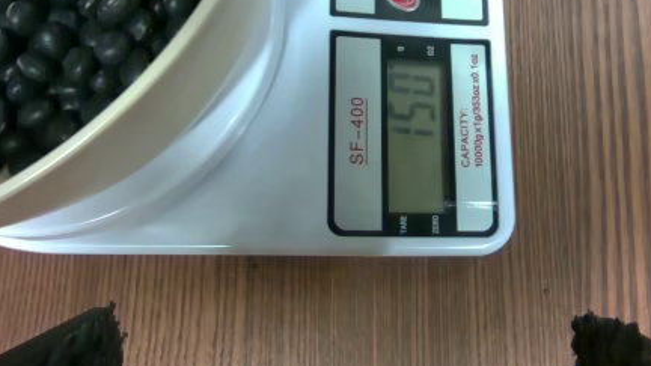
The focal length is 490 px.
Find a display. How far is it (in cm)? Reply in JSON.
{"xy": [413, 79], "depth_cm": 16.4}
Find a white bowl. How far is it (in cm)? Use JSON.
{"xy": [106, 148], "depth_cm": 7.9}
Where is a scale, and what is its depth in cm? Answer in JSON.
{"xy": [344, 157], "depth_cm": 15.6}
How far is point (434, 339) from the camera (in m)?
0.169
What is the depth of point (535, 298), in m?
0.172
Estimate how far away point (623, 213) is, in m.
0.177
